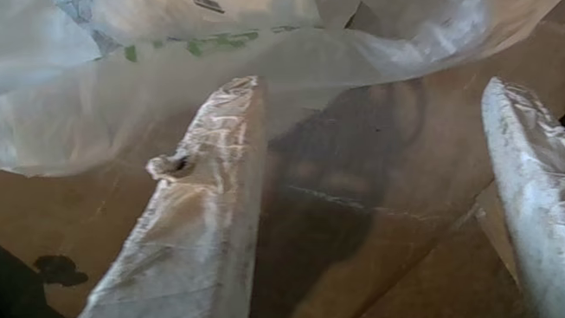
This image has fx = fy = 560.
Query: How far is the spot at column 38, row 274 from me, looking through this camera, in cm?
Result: 56.8 cm
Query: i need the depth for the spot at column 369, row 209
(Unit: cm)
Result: 57.7 cm
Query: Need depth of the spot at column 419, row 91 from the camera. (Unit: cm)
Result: 51.7 cm
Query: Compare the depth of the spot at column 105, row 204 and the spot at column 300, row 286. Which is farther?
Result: the spot at column 300, row 286
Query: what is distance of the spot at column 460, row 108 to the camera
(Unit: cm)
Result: 53.1 cm
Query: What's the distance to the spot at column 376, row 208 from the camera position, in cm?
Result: 57.8 cm
